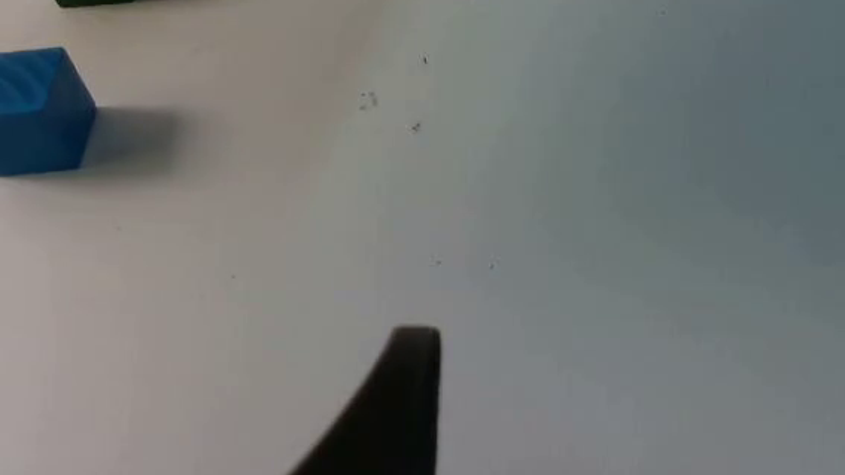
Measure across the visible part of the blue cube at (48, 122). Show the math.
Real size ≈ 7.0 cm
Edges: (48, 48), (48, 171)
Size in the image = 171 - 48 = 123 px
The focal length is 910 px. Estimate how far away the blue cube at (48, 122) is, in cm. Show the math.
Distance from the camera = focal length · real size / size in the image = 910 · 7.0 / 123 = 51.8 cm
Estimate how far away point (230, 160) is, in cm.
51.9
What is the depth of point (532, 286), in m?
0.45
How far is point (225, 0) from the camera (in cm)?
61.2
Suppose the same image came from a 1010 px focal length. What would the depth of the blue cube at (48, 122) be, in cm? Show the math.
Distance from the camera = focal length · real size / size in the image = 1010 · 7.0 / 123 = 57.5 cm
